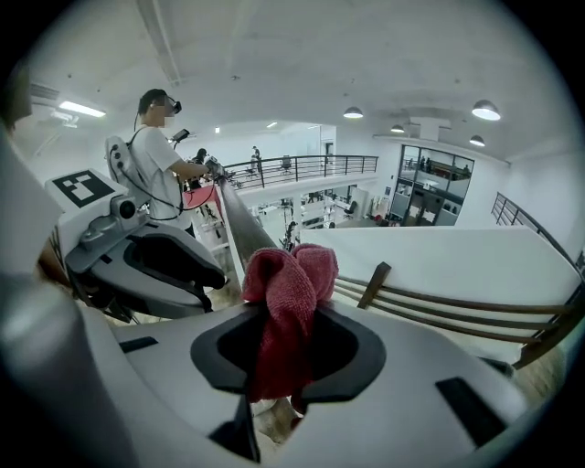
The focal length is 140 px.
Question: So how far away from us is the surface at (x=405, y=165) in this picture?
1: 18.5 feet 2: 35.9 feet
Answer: 1

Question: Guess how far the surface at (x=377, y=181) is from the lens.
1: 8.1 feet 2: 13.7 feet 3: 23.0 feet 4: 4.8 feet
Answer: 3

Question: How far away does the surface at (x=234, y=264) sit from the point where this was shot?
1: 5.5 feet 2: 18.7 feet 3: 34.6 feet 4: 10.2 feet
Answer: 1

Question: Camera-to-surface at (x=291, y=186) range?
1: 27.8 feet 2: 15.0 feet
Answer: 2

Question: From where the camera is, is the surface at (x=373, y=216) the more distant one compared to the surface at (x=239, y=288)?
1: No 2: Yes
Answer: 2

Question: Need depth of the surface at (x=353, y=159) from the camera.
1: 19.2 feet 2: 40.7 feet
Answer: 1

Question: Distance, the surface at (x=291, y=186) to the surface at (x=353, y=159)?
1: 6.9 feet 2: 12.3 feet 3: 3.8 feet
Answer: 2

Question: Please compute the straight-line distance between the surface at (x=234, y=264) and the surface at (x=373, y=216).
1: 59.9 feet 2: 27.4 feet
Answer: 2

